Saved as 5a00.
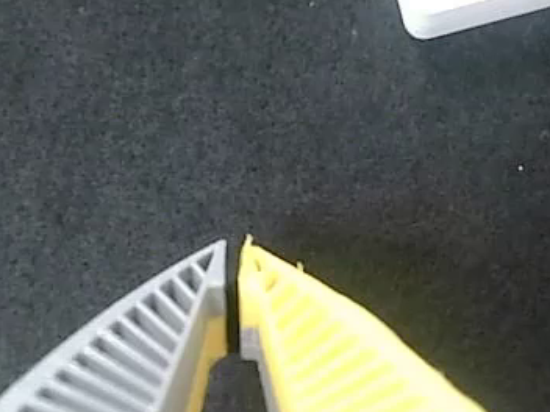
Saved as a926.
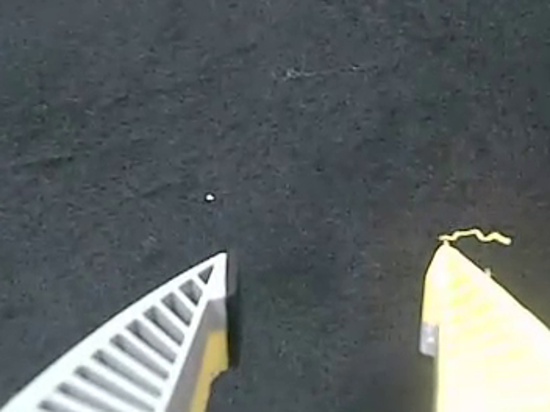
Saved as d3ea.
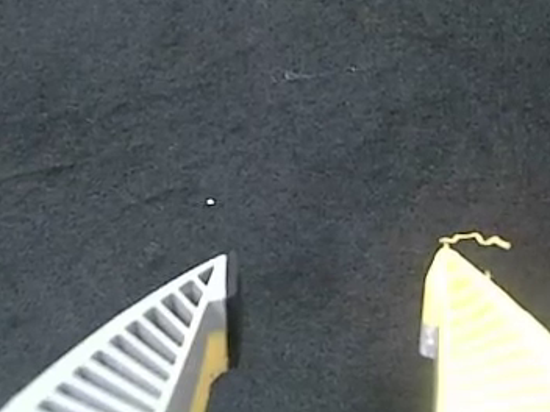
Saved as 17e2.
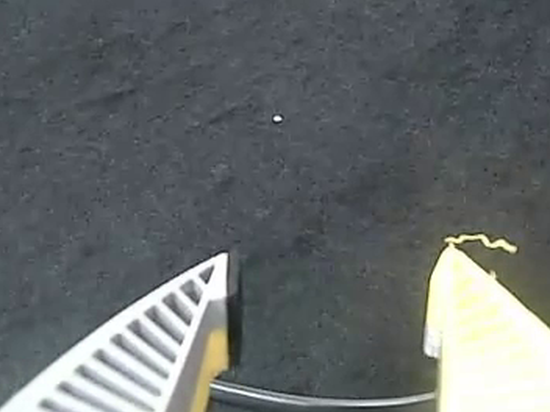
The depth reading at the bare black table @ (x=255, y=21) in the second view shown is 23.0 centimetres.
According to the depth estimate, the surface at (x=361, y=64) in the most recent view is 19.7 centimetres from the camera.
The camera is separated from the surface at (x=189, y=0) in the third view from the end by 23.2 centimetres.
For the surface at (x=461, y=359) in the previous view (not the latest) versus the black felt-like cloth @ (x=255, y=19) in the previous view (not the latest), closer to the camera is the surface at (x=461, y=359) in the previous view (not the latest).
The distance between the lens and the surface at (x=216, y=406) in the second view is 18.5 centimetres.
